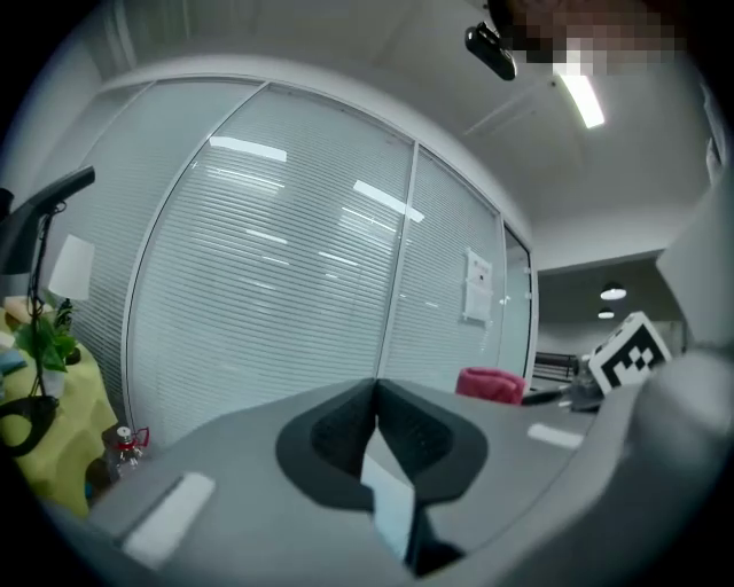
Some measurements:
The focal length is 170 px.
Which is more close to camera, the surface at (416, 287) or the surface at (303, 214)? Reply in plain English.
Looking at the surface at (416, 287) and the surface at (303, 214), what sits nearer the lens is the surface at (303, 214).

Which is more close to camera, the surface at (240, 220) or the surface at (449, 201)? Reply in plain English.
Looking at the surface at (240, 220) and the surface at (449, 201), what sits nearer the lens is the surface at (240, 220).

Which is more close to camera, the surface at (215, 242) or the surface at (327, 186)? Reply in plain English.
Looking at the surface at (215, 242) and the surface at (327, 186), what sits nearer the lens is the surface at (215, 242).

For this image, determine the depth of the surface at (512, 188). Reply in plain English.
The picture puts the surface at (512, 188) at a depth of 183.6 cm.

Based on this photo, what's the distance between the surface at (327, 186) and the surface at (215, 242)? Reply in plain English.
Measured in 3D, the distance from the surface at (327, 186) to the surface at (215, 242) is 57.9 cm.

